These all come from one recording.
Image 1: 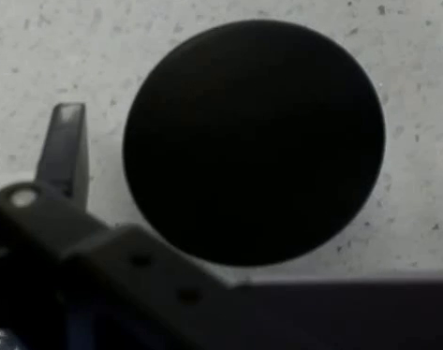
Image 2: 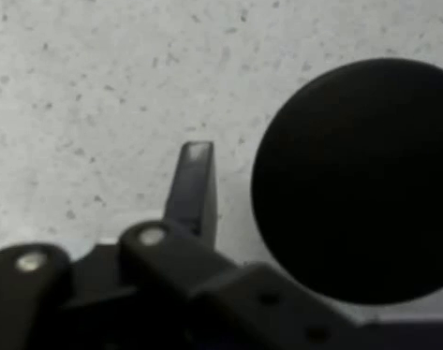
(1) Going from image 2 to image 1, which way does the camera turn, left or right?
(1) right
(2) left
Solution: (1) right
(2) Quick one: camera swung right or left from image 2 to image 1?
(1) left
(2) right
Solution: (2) right
